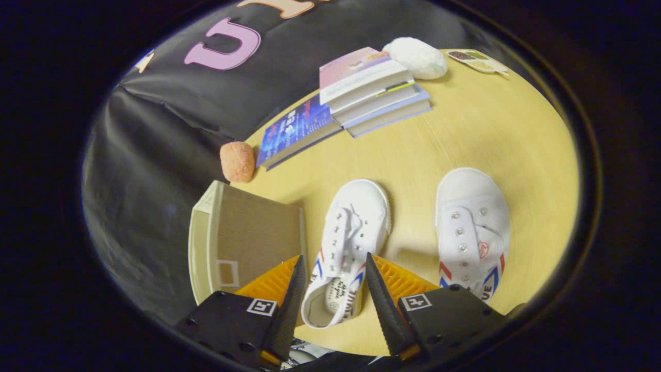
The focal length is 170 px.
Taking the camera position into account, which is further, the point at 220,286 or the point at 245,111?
the point at 245,111

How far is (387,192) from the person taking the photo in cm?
24.1

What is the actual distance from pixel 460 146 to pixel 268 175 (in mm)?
455

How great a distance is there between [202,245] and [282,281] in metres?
0.31

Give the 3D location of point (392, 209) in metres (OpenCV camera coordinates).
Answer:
(0.088, 0.038, 0.227)

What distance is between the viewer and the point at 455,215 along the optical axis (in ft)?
0.42

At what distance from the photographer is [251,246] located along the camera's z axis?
201 millimetres

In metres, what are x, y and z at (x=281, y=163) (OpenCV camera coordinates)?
(-0.130, -0.070, 0.434)

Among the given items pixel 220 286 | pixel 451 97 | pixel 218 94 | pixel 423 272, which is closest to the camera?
pixel 220 286

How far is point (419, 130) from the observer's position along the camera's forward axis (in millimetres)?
238

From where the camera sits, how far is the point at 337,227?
0.20m

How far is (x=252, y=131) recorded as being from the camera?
2.566 ft

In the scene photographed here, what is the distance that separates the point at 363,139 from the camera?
29.9cm

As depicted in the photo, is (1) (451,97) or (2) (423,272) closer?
(2) (423,272)

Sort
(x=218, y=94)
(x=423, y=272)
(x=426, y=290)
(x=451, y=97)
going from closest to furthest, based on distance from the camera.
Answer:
(x=426, y=290)
(x=423, y=272)
(x=451, y=97)
(x=218, y=94)

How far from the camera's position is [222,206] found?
187 millimetres

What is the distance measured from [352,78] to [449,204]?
27.3cm

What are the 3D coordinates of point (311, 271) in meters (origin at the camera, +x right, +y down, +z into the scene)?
(-0.035, 0.174, 0.265)

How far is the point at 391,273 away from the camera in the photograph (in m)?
0.10

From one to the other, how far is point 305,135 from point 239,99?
547 mm

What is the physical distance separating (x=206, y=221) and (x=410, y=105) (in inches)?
19.03

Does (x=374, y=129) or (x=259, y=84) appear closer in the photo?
(x=374, y=129)

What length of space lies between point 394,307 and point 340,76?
38.5 centimetres
